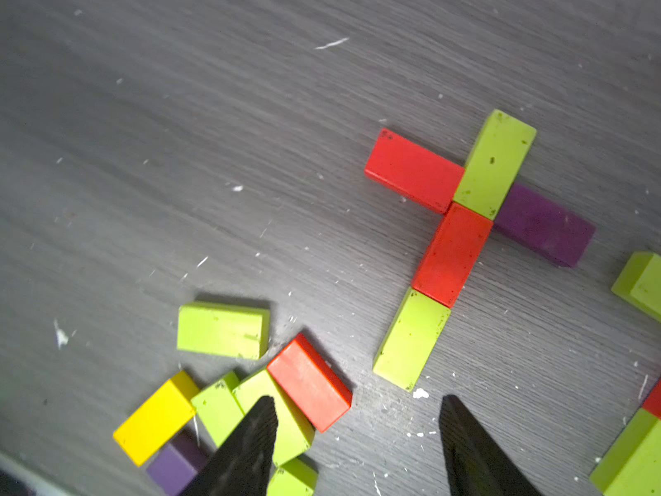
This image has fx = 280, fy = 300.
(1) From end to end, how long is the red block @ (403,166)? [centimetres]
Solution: about 5.8 centimeters
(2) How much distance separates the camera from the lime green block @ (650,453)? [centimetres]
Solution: about 17.6 centimeters
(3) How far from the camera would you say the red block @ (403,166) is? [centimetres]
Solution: about 17.9 centimeters
